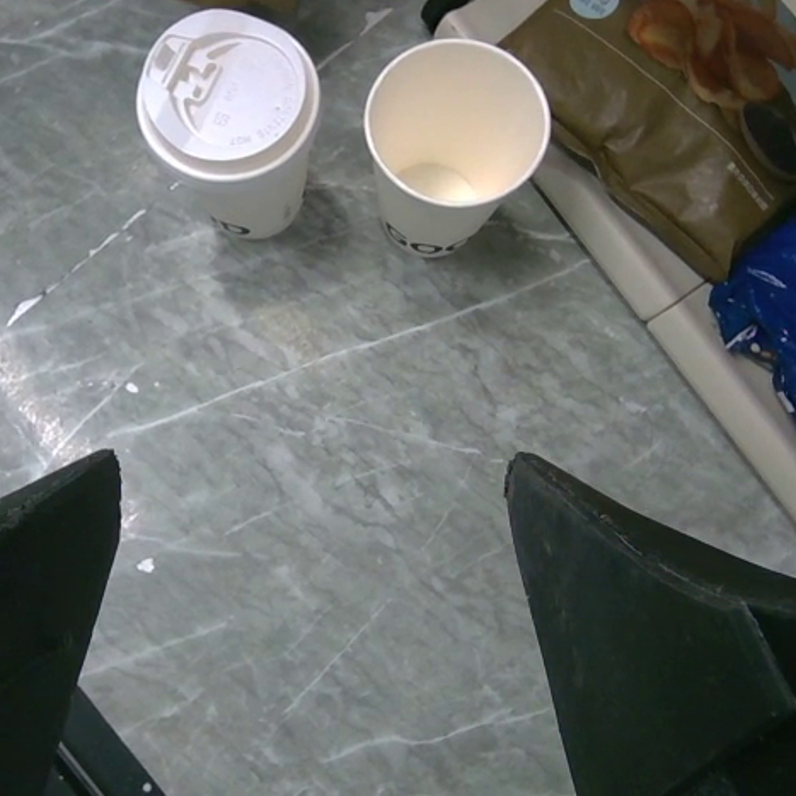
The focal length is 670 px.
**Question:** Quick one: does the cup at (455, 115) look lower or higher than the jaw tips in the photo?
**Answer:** Higher

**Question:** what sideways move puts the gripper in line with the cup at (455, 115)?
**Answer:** Right 68 mm

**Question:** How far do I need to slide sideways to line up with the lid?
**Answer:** Left 50 mm

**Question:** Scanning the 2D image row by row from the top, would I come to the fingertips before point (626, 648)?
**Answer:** Yes

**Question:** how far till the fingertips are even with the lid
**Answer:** Around 233 mm

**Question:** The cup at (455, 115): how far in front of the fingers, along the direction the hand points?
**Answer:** Around 271 mm

